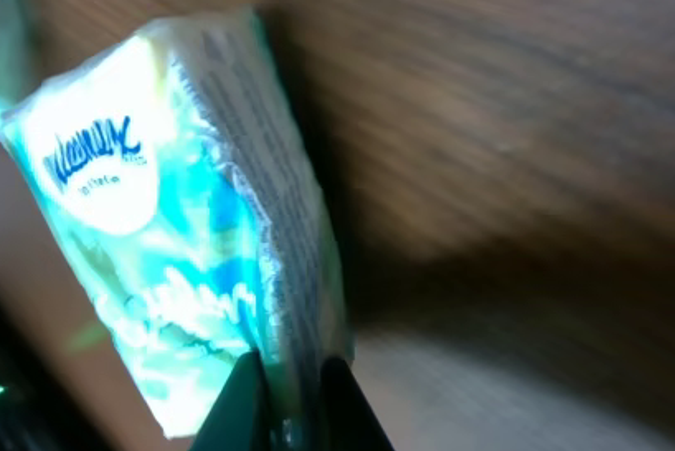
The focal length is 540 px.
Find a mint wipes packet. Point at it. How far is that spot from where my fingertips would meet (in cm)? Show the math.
Where the fingertips would meet: at (299, 389), depth ≈ 9.5 cm
Mint wipes packet: at (152, 142), depth ≈ 7.6 cm
Forward = object depth - fingertip depth = 7.6 - 9.5 = -1.9 cm
Right of the fingertips ≈ -2.1 cm
Down from the fingertips ≈ -4.2 cm
Distance = √(forward² + right² + down²) = √((-1.9)² + (-2.1)² + (-4.2)²) = 5.1 cm
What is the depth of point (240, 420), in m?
0.069
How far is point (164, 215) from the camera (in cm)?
8.1
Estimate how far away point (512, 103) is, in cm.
6.9
